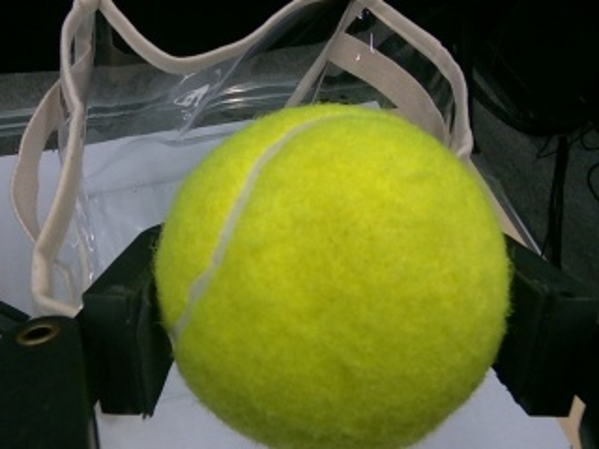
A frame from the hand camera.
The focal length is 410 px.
Tell me the distance from the camera to point [562, 375]. Answer in m.
0.07 metres

What's the range from the camera to point [566, 141], in m?
1.51 metres

distance camera point [590, 210]
Answer in m.
1.37 metres

I wonder if point [113, 236] is further away from the camera than point [77, 21].
Yes

